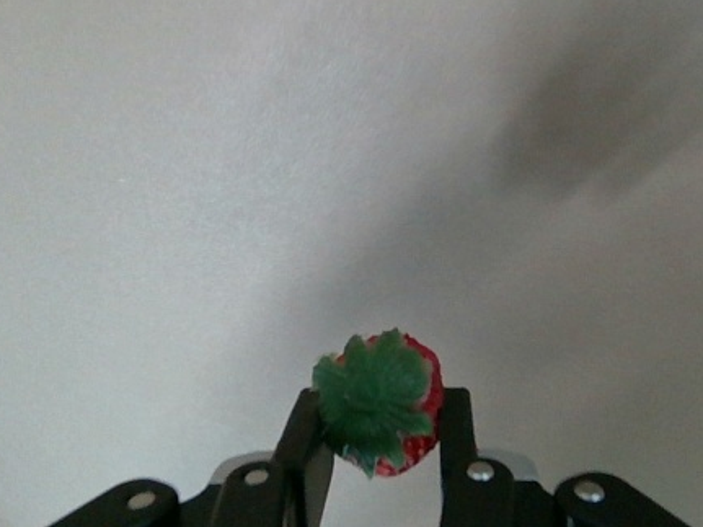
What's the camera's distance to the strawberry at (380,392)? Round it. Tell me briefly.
Depth: 14 cm.
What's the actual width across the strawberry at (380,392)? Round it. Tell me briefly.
Around 3 cm across.
